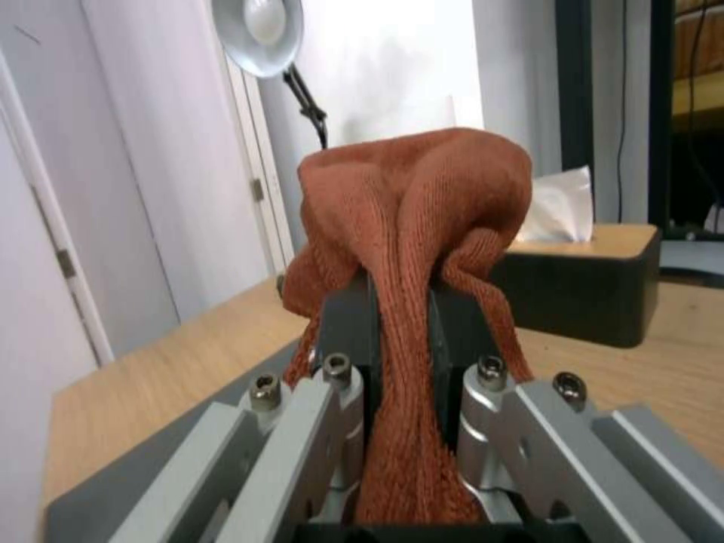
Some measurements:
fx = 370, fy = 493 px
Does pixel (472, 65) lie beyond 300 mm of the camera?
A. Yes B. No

A

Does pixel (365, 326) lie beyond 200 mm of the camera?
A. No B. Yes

A

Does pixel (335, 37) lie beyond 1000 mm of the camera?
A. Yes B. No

B

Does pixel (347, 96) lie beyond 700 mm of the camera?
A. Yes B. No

A

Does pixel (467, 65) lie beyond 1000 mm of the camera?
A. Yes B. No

B

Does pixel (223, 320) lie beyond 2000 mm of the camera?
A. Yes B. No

B

